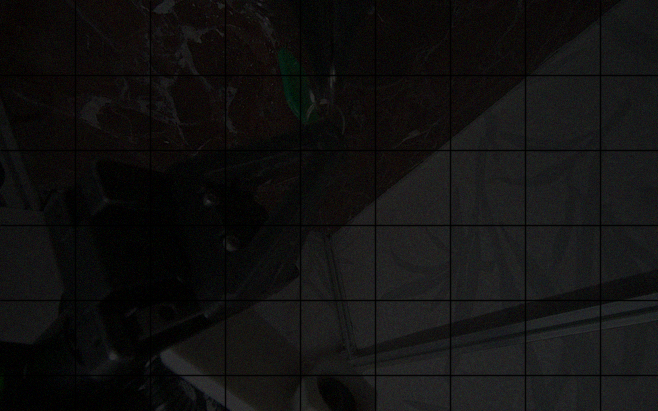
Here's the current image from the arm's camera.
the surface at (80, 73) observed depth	30 cm.
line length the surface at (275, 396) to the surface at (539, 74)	65 cm.
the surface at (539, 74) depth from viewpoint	46 cm.
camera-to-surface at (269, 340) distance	12 cm.
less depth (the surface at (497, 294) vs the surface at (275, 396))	The surface at (275, 396).
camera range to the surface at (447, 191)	58 cm.
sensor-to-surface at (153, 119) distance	37 cm.
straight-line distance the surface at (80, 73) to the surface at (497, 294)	76 cm.
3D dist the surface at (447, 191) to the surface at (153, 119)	62 cm.
